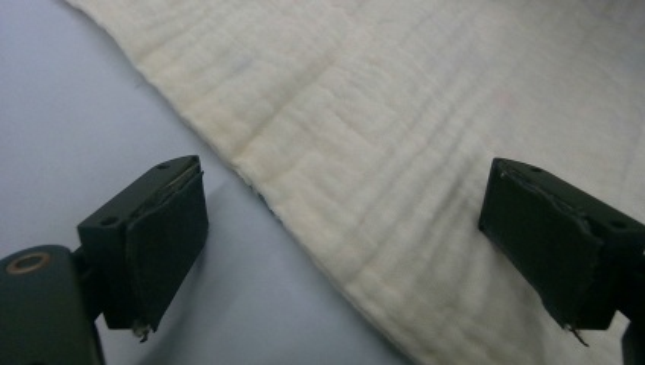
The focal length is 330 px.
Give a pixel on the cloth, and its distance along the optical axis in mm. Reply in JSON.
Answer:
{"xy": [419, 152], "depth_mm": 113}

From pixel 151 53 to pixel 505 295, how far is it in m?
0.151

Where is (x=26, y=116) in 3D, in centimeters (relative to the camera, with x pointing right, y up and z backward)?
(-10.4, 2.3, -11.6)

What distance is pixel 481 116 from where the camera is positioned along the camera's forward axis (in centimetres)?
12.1

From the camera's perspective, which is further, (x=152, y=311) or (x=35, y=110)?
(x=35, y=110)

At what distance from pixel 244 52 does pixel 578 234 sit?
4.80 inches

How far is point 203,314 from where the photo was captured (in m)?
0.091

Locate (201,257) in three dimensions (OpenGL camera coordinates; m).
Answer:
(-0.036, -0.022, -0.097)

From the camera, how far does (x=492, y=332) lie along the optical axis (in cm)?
9.1

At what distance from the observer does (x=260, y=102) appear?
12.0cm

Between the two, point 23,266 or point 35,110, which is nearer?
point 23,266

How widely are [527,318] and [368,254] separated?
0.048 m

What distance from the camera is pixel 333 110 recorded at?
0.120 m

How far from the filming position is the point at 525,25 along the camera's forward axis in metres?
0.142

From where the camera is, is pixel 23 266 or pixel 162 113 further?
pixel 162 113

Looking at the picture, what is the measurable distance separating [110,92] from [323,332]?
11.3 cm

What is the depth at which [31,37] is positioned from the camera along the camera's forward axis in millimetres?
131

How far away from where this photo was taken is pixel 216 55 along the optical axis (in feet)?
0.425
